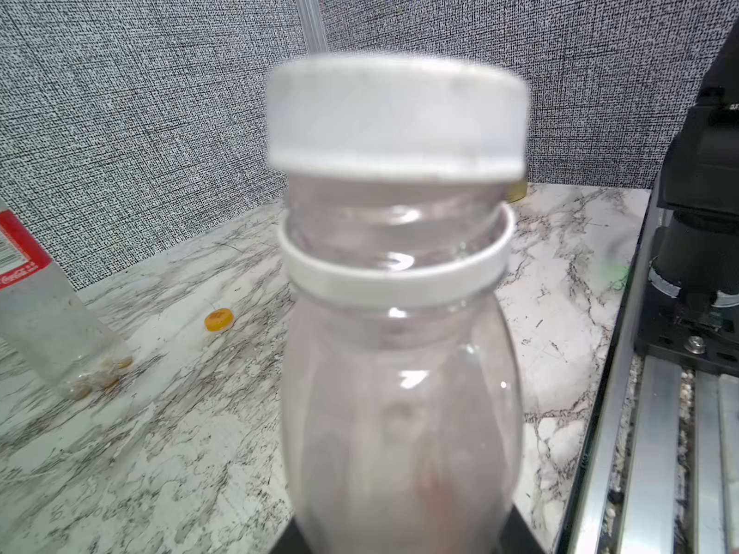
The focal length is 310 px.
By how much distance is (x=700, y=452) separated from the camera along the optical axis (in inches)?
6.53

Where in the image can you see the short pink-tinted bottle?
[400,383]

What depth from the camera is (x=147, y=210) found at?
2.082ft

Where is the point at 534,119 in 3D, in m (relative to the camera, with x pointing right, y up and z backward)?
(0.302, 0.269, -0.539)

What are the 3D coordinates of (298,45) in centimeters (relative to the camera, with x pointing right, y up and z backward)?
(-16.5, 51.8, -76.9)

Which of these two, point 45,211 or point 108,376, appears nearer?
point 108,376

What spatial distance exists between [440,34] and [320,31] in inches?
13.11

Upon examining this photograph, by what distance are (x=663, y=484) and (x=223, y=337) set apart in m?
0.390

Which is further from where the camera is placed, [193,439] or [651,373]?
[193,439]

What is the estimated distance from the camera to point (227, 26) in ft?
2.146

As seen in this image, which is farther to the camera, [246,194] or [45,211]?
[246,194]

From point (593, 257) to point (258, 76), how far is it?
0.746m

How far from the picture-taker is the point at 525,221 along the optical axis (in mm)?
429

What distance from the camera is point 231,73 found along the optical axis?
2.235ft

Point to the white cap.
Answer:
(397, 114)

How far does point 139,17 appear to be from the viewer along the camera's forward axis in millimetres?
564

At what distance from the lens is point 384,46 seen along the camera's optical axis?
676 millimetres

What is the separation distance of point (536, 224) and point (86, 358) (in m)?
0.536

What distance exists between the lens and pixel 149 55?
0.585 metres
